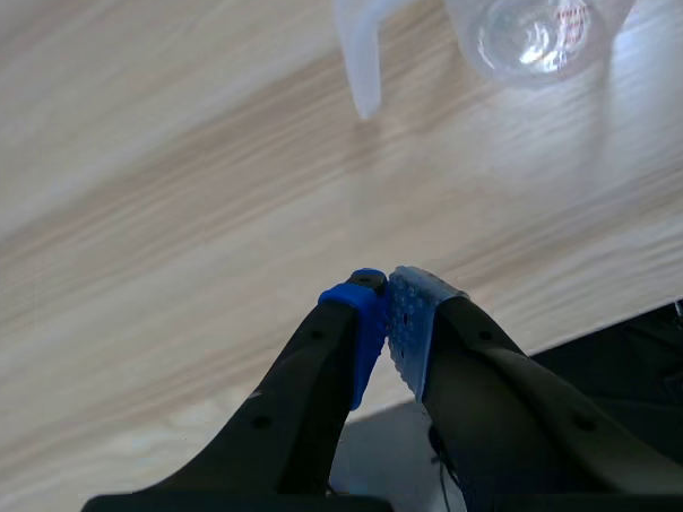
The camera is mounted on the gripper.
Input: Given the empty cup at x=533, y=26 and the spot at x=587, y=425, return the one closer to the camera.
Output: The spot at x=587, y=425.
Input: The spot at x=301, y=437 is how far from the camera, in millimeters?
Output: About 65 mm.
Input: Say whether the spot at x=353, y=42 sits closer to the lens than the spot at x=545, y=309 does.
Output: Nope.
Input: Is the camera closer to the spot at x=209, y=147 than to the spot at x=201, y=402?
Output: Nope.
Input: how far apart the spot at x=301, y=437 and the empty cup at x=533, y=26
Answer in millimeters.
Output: About 239 mm.
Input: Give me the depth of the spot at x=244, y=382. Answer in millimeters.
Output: About 236 mm.
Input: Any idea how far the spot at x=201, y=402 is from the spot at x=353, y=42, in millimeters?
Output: About 223 mm.
